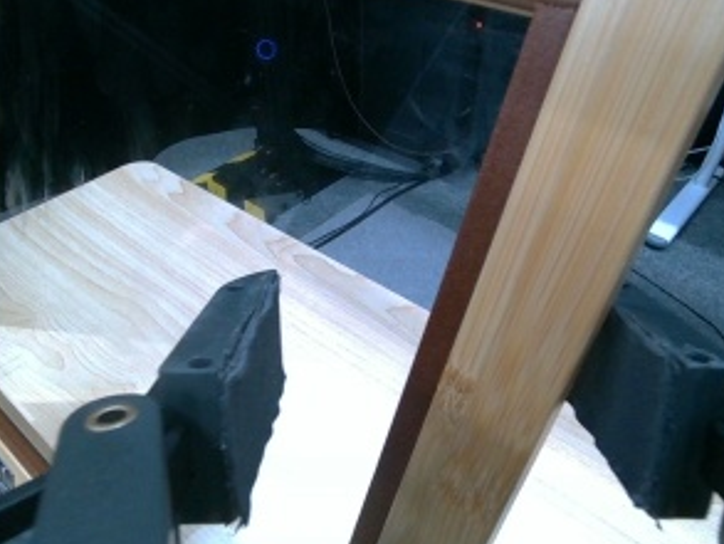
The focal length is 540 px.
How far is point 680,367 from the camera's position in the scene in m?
0.07

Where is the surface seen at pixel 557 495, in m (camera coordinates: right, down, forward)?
(0.105, 0.120, 0.286)

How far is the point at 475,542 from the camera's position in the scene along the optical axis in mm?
91

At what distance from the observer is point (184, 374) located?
72 mm

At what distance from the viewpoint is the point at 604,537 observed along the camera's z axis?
0.883 ft

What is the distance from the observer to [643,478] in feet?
0.24

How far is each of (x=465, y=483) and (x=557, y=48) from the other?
7.3 centimetres

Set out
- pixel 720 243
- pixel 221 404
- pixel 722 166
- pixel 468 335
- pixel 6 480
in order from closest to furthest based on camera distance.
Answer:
pixel 221 404 → pixel 468 335 → pixel 6 480 → pixel 720 243 → pixel 722 166

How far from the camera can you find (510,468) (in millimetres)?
82

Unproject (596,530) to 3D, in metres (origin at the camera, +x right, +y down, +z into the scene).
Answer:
(0.121, 0.133, 0.272)

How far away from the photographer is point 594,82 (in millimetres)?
77

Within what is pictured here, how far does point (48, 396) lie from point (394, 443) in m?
0.18

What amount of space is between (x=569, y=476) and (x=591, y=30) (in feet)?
0.90

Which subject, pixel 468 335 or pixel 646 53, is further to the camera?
pixel 468 335

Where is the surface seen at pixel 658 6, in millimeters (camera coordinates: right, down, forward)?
(39, -35, 70)

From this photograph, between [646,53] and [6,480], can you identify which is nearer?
[646,53]

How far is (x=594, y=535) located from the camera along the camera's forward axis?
0.885 feet

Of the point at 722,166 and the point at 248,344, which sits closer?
the point at 248,344

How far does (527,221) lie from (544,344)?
0.02m

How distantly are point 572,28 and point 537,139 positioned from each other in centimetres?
1.6

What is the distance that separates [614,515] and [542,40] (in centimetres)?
27.6

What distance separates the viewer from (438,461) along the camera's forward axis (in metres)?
0.10

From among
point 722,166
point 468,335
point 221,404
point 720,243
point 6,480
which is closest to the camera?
point 221,404
